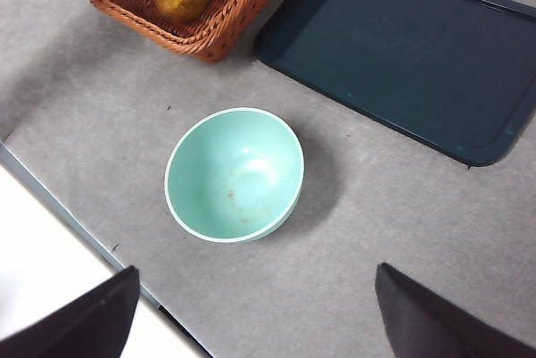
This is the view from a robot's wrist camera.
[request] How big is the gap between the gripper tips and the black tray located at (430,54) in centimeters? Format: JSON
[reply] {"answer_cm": 33.6}
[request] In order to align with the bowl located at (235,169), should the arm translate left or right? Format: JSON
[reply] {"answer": "left"}
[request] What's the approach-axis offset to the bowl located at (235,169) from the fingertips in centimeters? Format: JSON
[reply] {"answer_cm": 26.3}
